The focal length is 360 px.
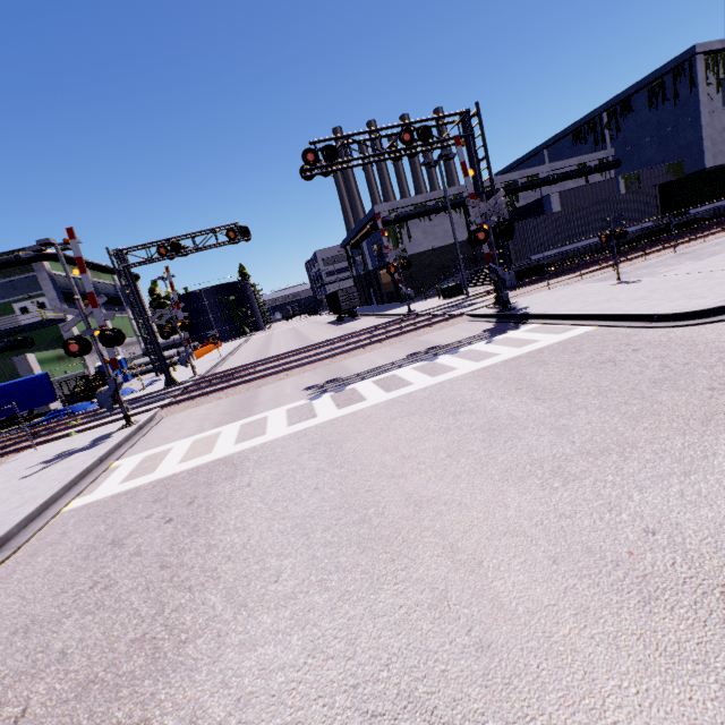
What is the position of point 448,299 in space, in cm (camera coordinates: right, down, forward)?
(698, -513, 2959)

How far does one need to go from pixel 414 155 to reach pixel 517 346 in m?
11.0

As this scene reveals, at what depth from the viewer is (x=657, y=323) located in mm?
9203

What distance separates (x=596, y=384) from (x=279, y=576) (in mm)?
6350

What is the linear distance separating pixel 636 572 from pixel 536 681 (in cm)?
131

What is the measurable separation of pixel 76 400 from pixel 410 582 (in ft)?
120

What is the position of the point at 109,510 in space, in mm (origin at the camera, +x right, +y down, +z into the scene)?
(-5165, 3016, 7395)

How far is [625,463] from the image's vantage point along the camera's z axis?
14.5 feet

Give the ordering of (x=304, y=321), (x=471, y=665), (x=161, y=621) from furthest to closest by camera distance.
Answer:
(x=304, y=321)
(x=161, y=621)
(x=471, y=665)

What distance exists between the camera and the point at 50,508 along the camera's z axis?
27.1ft

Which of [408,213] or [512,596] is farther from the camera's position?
[408,213]

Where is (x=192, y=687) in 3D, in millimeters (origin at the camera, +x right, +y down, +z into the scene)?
(-1484, 2824, 3154)

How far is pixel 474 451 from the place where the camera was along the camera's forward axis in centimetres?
571

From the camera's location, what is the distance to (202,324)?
78.7 meters

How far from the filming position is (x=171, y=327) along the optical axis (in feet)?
79.5

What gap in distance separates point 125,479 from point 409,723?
8991 mm

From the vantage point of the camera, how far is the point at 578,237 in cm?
2500

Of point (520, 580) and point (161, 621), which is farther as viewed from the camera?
point (161, 621)

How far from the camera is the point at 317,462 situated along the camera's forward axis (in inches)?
271

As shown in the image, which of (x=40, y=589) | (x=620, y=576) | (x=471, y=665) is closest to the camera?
(x=471, y=665)

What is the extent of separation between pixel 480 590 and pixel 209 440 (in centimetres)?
888

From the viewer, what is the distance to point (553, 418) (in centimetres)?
604

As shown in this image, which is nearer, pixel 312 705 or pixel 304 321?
pixel 312 705
